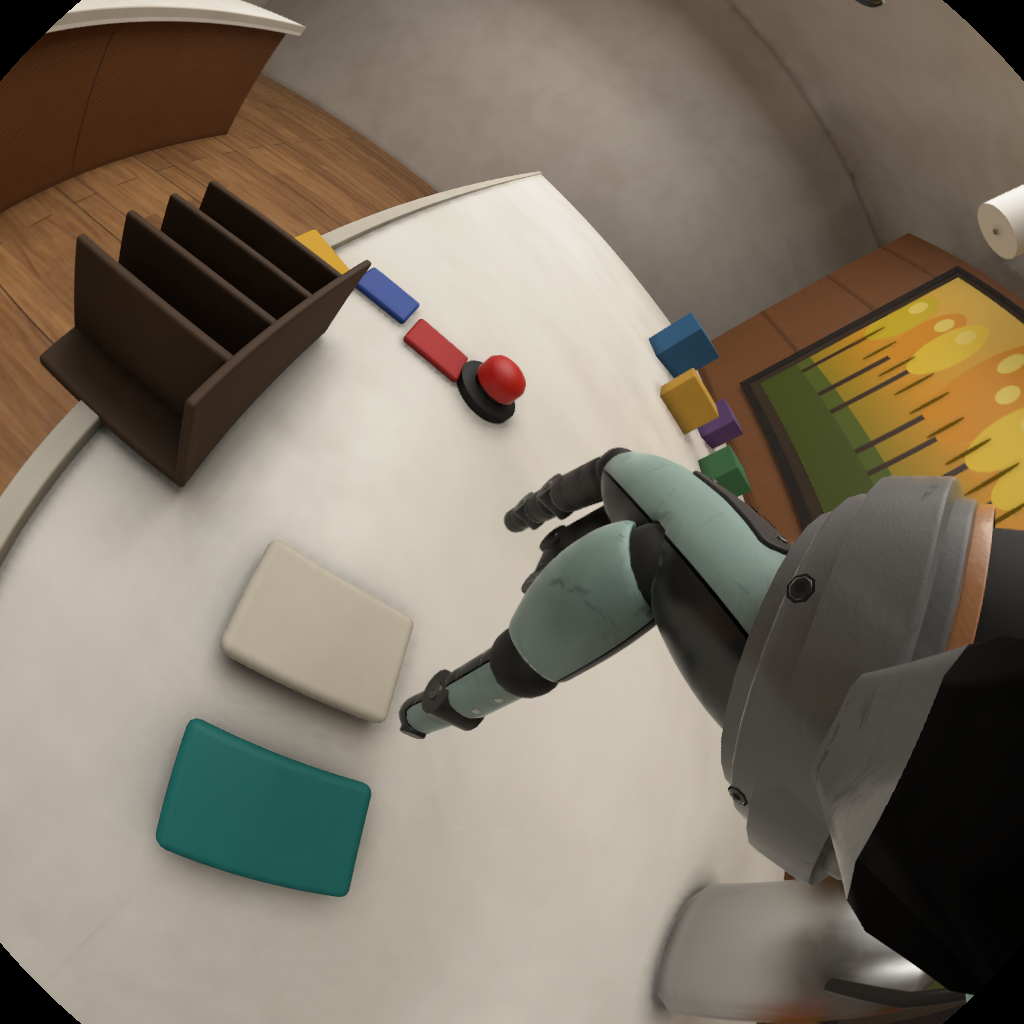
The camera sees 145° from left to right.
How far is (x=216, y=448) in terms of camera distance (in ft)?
0.64

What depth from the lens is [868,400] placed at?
4.182ft

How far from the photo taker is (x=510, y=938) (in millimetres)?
180

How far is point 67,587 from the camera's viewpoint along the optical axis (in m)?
0.11

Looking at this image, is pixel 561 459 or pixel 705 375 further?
pixel 705 375

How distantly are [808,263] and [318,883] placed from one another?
15.767 ft

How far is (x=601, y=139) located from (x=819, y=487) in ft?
10.91

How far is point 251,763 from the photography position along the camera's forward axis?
0.427 feet

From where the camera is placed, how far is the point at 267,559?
18.3 cm

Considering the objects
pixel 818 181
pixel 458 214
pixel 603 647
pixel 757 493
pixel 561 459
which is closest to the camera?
pixel 603 647

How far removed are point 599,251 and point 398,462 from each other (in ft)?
6.10

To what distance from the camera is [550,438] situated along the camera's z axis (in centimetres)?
48.6

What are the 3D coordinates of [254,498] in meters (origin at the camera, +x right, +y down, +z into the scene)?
(-0.153, -0.008, 0.206)

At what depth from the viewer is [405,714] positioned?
0.11m

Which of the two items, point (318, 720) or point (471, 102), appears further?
point (471, 102)

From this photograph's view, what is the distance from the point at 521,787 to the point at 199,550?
0.889 feet

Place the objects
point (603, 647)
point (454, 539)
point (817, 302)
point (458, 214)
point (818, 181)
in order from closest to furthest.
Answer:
1. point (603, 647)
2. point (454, 539)
3. point (458, 214)
4. point (817, 302)
5. point (818, 181)

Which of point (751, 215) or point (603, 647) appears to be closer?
point (603, 647)

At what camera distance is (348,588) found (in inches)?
8.31

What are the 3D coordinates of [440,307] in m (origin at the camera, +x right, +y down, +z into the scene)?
(-0.084, -0.241, 0.428)

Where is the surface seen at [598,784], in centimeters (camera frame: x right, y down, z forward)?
(8.1, 25.5, 31.3)

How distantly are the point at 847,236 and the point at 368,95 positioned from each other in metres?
4.80

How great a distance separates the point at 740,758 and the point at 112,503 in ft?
0.86
